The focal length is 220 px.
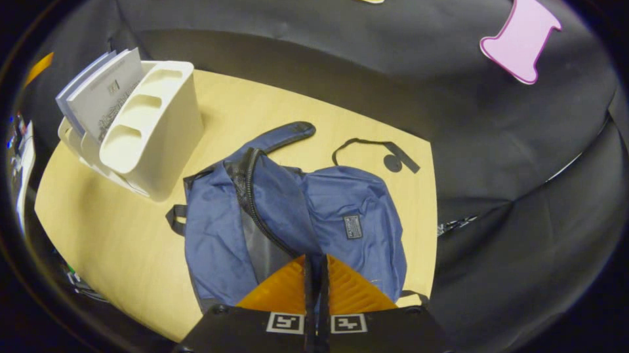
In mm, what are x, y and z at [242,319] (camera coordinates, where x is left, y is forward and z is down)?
(29, 64, 64)

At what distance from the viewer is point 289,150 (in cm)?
48.9

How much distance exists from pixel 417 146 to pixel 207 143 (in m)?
0.568

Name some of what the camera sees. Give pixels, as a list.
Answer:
- light wooden table [117, 235]

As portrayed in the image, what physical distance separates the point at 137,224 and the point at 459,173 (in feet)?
2.960

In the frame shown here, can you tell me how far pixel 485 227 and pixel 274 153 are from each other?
805mm

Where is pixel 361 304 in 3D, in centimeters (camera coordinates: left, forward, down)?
(-2.2, 8.3, 6.8)

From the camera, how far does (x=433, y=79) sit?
0.405m

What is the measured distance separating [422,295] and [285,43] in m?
0.736

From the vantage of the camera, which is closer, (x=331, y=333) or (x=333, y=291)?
(x=331, y=333)

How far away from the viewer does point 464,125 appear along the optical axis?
0.481 m

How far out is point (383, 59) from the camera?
412mm

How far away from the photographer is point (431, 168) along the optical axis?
0.552 metres

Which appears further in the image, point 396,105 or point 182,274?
point 396,105

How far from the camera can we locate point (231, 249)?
0.306 m

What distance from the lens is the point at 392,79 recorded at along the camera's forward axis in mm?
453

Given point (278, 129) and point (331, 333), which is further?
point (278, 129)

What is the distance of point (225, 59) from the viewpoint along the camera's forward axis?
21.28 inches
